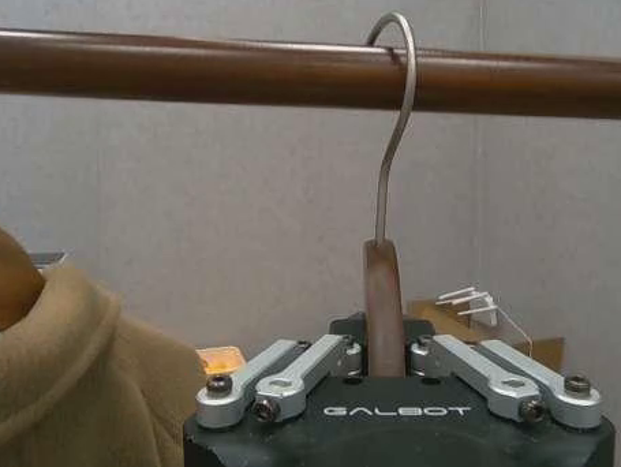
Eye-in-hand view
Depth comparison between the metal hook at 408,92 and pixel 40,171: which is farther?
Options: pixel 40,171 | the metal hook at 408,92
pixel 40,171

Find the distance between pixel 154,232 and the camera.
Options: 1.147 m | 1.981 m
1.981 m

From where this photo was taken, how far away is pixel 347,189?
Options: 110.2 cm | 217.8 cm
217.8 cm

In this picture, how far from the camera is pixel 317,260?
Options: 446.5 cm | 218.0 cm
218.0 cm

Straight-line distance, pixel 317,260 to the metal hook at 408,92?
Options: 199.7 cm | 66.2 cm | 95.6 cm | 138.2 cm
199.7 cm

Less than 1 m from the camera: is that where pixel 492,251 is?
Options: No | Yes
No

